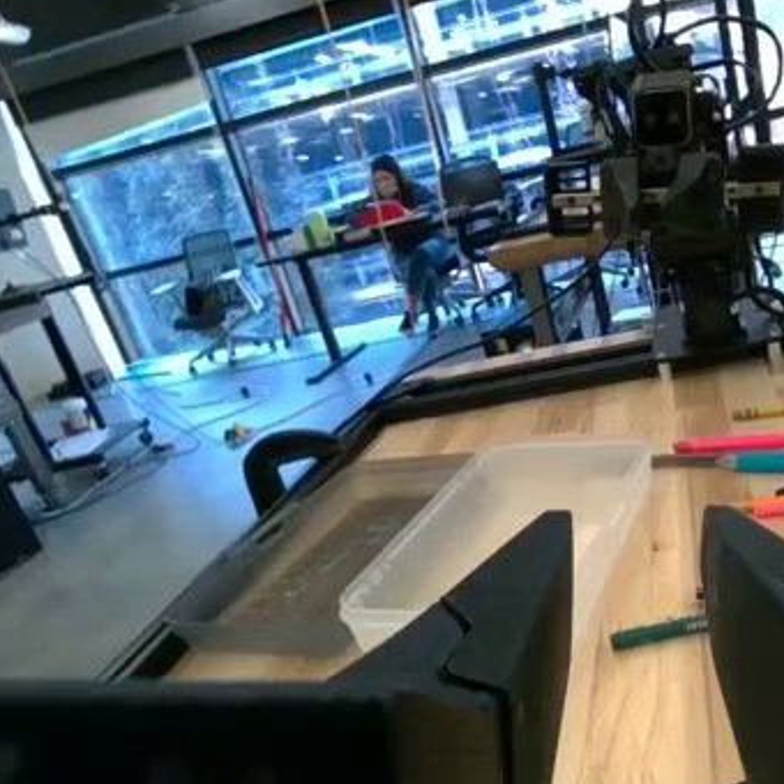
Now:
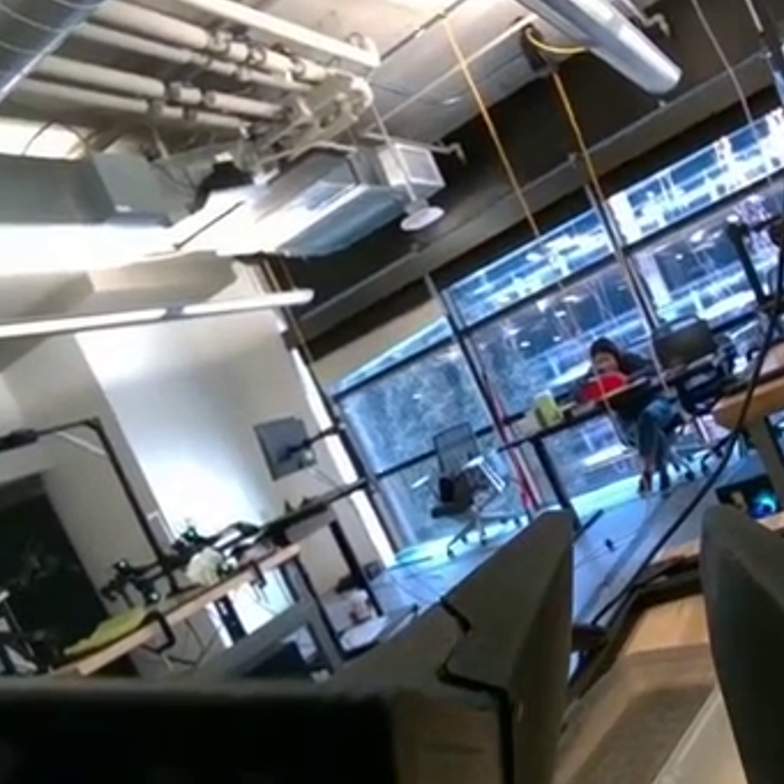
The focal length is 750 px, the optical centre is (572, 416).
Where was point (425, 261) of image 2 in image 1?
[187, 29]
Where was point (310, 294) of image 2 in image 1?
[25, 33]
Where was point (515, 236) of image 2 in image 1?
[300, 23]
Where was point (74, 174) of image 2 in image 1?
out of view
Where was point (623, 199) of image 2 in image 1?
[430, 12]
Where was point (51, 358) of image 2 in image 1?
out of view
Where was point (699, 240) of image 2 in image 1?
[505, 81]
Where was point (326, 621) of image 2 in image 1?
[32, 428]
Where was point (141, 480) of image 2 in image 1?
out of view
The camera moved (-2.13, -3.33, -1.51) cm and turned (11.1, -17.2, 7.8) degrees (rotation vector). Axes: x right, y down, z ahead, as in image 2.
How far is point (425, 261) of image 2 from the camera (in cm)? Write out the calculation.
Same point in image 1: (187, 29)
Lens distortion: small
Corrected for the turn = (187, 29) rotated by (-11.1, 17.2, -7.8) degrees = (425, 258)
Parallax in y = 258 − 261 = -3 px, too small to triangulate
Depth ≈ 530.1 cm
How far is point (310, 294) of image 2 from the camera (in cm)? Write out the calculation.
Same point in image 1: (25, 33)
Lens distortion: too large to triangulate
Depth ≈ 557.2 cm
